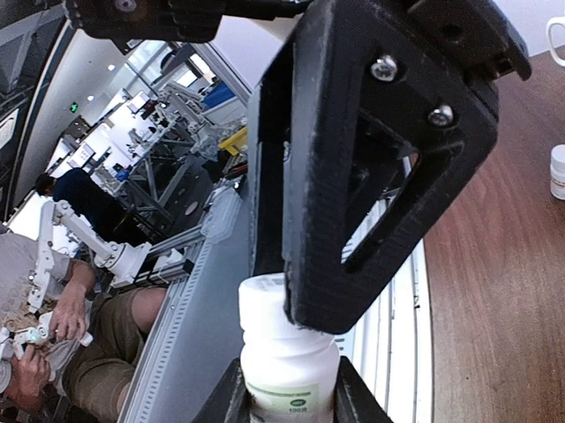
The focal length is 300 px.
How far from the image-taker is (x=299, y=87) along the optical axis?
6.5cm

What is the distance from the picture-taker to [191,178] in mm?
4009

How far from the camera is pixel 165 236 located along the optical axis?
10.095ft

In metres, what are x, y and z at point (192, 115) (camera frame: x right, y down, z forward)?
(-0.411, -0.406, 1.217)

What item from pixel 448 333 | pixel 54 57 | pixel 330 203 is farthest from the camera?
pixel 54 57

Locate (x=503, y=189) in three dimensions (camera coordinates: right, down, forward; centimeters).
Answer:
(27.4, -2.6, 31.0)

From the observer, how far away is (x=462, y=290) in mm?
271

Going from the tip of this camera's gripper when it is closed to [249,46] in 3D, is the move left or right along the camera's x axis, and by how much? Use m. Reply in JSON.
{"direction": "left", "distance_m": 0.085}

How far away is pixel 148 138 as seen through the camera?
350.6 cm

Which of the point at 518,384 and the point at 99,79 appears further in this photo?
the point at 99,79

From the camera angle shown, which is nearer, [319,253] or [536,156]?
[319,253]

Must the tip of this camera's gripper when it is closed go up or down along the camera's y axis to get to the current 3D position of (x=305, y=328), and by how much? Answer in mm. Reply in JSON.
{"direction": "up", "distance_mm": 28}

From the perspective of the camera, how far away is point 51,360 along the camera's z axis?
0.651m

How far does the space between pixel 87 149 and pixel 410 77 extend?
3.716 meters

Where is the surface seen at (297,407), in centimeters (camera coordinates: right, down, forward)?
(0.3, 5.1, 6.6)

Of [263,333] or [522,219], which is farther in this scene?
[522,219]

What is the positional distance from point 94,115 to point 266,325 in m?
5.010

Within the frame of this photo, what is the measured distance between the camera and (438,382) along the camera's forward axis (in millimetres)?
224

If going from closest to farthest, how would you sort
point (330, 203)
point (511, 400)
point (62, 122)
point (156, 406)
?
point (330, 203), point (511, 400), point (156, 406), point (62, 122)

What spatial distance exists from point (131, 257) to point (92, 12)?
88.2cm

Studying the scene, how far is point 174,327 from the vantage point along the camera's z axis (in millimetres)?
550

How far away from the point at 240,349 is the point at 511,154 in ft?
1.574

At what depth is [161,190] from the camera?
365.8cm

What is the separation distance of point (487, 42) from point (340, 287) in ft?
0.241

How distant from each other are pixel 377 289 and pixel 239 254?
1.753ft

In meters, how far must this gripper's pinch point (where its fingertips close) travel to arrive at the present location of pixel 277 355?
0.032

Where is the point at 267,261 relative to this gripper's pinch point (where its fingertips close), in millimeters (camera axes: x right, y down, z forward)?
(-8, -38, 3)
